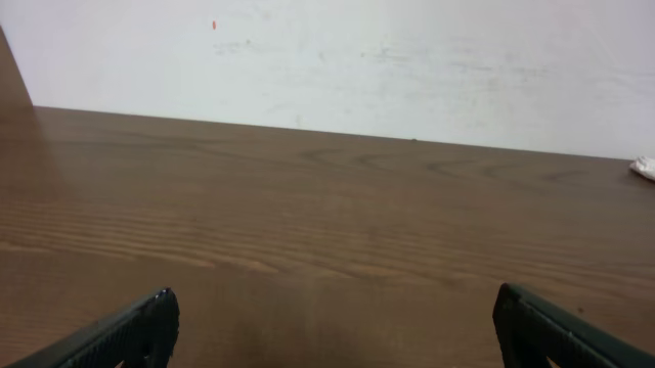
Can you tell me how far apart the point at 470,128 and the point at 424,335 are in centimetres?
45.1

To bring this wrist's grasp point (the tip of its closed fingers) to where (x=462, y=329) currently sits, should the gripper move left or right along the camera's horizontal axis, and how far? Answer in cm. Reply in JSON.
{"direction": "right", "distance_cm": 11.4}

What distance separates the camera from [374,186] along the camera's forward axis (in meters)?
0.474

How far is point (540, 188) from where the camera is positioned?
508 millimetres

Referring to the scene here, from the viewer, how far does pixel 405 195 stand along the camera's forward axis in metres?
0.460

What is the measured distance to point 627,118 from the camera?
59.4 centimetres

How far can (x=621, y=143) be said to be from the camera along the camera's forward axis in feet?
2.036

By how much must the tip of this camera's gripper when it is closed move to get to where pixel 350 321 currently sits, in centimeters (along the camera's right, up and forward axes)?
(1.8, -8.3, 18.8)

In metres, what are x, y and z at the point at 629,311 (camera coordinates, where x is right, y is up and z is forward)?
(0.287, -0.122, 0.316)

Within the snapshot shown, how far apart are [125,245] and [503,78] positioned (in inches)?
23.91

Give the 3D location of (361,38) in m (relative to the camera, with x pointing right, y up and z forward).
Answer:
(0.051, 0.240, 0.544)

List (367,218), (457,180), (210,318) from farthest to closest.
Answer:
(457,180) → (367,218) → (210,318)

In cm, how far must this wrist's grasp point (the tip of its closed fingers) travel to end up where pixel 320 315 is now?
20.6

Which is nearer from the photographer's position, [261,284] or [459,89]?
[261,284]

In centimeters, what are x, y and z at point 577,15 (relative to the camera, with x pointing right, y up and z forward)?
(38.5, 26.3, 51.2)

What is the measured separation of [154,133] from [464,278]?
0.525m

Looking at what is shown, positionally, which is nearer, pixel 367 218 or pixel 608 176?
pixel 367 218

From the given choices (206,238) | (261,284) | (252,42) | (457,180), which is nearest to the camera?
(261,284)

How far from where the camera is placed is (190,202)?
40.6 centimetres

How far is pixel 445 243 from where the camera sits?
37.9cm

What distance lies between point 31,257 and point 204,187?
183mm

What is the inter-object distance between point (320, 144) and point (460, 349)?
1.277ft

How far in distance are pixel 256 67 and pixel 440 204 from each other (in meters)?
0.383

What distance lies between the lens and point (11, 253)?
0.315m

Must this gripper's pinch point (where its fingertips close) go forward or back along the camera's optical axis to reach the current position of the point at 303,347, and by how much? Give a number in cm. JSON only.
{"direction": "forward", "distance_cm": 16.4}

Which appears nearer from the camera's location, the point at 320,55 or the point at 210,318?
the point at 210,318

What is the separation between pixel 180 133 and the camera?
0.571 metres
